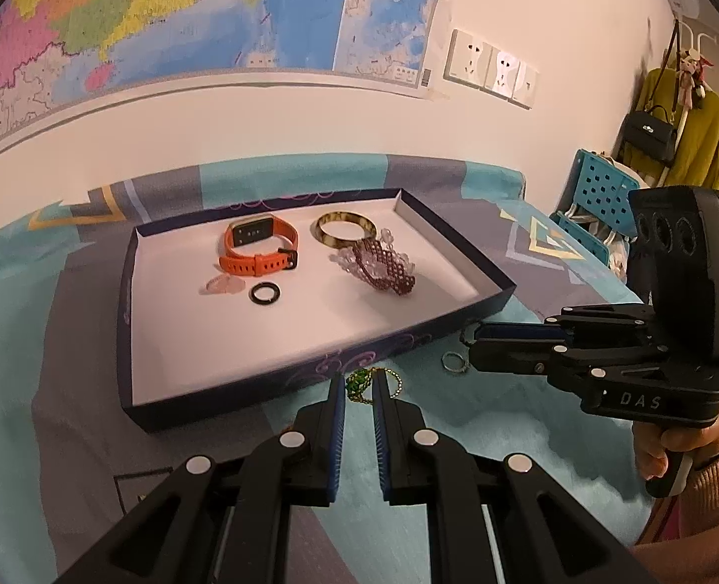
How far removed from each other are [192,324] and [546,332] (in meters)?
0.23

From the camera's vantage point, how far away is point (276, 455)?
7.0cm

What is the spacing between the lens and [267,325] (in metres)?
0.20

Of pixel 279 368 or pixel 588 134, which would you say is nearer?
pixel 279 368

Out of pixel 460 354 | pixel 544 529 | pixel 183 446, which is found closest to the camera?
pixel 544 529

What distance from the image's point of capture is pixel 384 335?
0.18m

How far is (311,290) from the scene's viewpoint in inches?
9.38

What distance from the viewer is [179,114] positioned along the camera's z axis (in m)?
0.25

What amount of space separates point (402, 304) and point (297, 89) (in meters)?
0.28

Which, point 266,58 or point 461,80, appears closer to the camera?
point 266,58

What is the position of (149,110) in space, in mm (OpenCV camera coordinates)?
(-226, -199, 229)

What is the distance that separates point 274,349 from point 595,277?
1.465 feet

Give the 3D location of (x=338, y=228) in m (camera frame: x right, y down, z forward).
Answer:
(-0.021, -0.066, 0.314)

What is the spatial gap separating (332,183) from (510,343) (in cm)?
31.9

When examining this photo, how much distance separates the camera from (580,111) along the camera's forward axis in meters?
0.55

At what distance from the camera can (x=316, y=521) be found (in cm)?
11.9

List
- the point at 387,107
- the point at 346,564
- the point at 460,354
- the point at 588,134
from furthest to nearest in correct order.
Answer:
the point at 588,134 → the point at 387,107 → the point at 460,354 → the point at 346,564

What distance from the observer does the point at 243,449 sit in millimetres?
140

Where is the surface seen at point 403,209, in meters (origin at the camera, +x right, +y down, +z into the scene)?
(0.052, -0.099, 0.356)

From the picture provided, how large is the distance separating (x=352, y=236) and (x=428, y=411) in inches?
7.44

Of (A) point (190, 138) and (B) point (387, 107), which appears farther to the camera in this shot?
(B) point (387, 107)

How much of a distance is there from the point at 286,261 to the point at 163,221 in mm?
127

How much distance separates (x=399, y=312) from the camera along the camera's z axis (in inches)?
9.35
